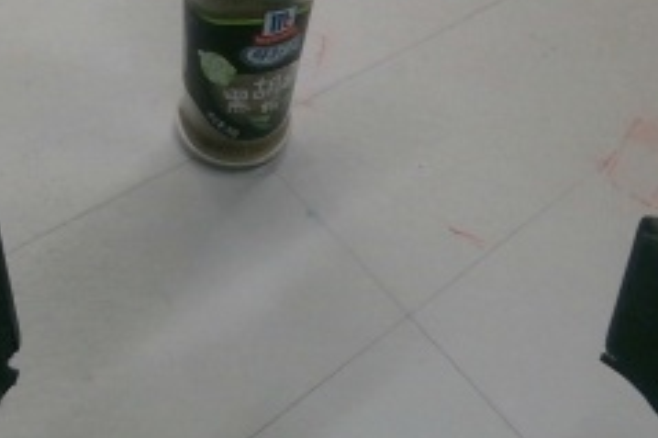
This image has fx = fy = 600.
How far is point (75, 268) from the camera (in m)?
0.189
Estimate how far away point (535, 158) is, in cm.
23.8
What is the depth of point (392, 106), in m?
0.241
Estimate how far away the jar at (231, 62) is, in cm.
18.3
